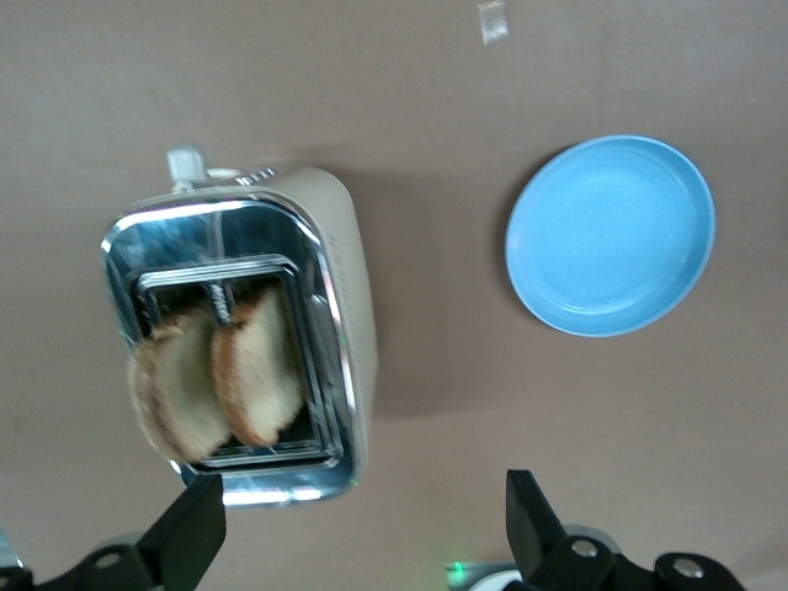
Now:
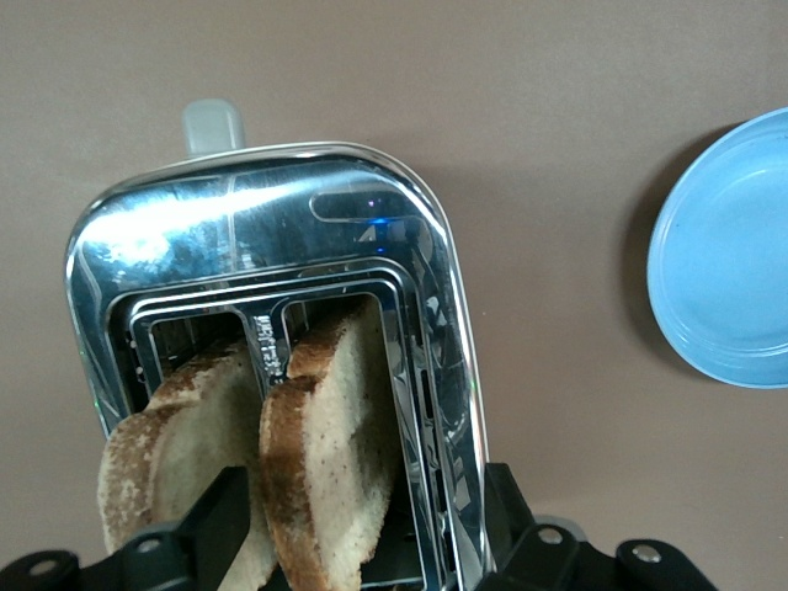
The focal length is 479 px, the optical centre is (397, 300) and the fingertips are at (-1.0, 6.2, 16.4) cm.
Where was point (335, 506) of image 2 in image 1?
[259, 393]
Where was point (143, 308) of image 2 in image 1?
[147, 279]
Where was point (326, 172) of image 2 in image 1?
[248, 208]
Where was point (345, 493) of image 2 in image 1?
[266, 386]
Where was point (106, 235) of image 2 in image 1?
[123, 238]
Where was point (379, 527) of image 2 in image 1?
[291, 409]
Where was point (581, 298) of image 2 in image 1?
[465, 267]
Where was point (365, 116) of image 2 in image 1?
[301, 131]
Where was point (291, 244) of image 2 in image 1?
[229, 246]
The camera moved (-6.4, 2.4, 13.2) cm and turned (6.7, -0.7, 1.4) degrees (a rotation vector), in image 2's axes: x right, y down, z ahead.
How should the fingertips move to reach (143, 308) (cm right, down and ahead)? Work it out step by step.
Match in image 1: (147, 279)
Lens distortion: small
With the camera's turn undone = (147, 279) rotated by (-6.7, 0.7, -1.4) degrees = (154, 341)
Parallax in y = 341 − 308 = 33 px
Pixels from centre = 341 − 300 = 41 px
Depth = (focal length × move down − pixels from centre × move ahead) ÷ parallax = (479 × 2.4 − 41 × 13.2) ÷ 33 = (1149.6 − 541.2) ÷ 33 = 608.4 ÷ 33 = 18.4 cm
Right of the camera = (x − centre x) × depth ÷ focal length = (143 − 397) × 18.4 ÷ 479 = -9.8 cm
Down from the camera = (y − centre y) × depth ÷ focal length = (308 − 300) × 18.4 ÷ 479 = 0.3 cm
Offset = (right, down, depth) − fingertips = (-9.8, 0.3, 18.4) − (-1.0, 6.2, 16.4) = (-8.8, -5.9, 2.0) cm
Between the fingers? no
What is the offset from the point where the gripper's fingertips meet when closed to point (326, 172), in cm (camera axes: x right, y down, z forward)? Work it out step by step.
Match in image 1: (248, 208)
Lens distortion: small
With the camera's turn undone = (248, 208) rotated by (-6.7, 0.7, -1.4) degrees = (255, 269)
Parallax in y = 269 − 172 = 97 px
Pixels from centre = 269 − 300 = -31 px
Depth = (focal length × move down − pixels from centre × move ahead) ÷ parallax = (479 × 2.4 − (-31) × 13.2) ÷ 97 = (1149.6 − (-409.2)) ÷ 97 = 1558.8 ÷ 97 = 16.1 cm
Right of the camera = (x − centre x) × depth ÷ focal length = (326 − 397) × 16.1 ÷ 479 = -2.4 cm
Down from the camera = (y − centre y) × depth ÷ focal length = (172 − 300) × 16.1 ÷ 479 = -4.3 cm
Offset = (right, down, depth) − fingertips = (-2.4, -4.3, 16.1) − (-1.0, 6.2, 16.4) = (-1.4, -10.5, -0.3) cm
Between the fingers? no
